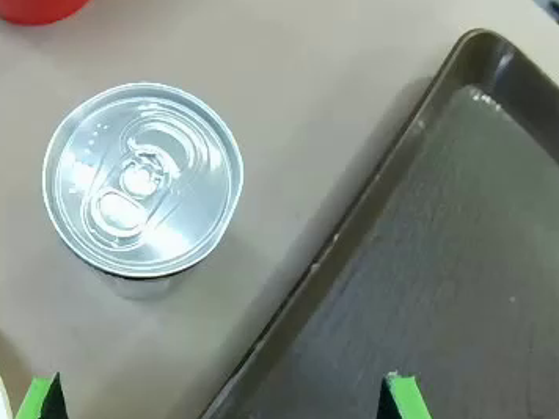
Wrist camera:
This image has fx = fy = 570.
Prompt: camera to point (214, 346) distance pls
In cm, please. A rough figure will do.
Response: 24 centimetres

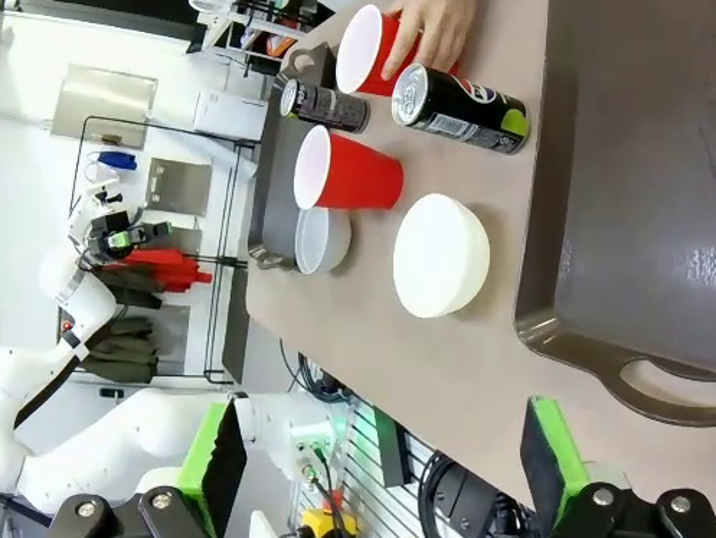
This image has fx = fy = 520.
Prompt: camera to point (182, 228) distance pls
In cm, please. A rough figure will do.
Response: 389 centimetres

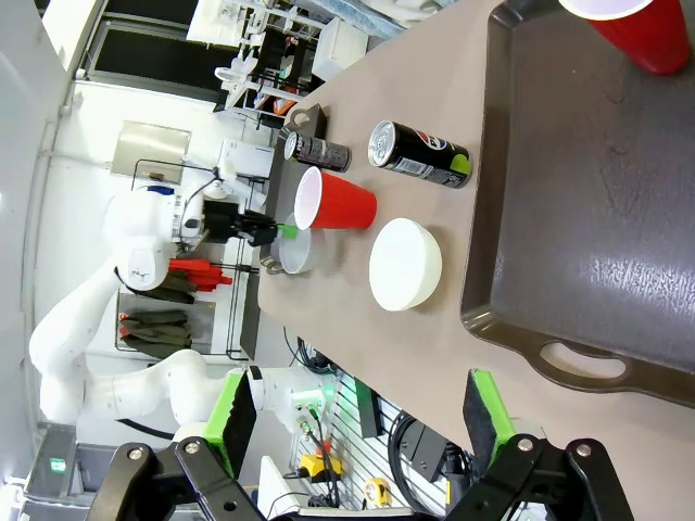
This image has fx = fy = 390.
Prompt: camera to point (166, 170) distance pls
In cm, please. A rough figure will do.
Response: 355 centimetres

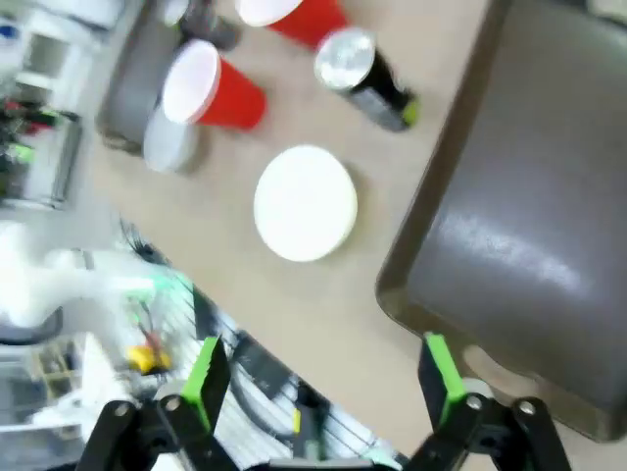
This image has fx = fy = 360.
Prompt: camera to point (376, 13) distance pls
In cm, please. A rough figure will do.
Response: 35 centimetres

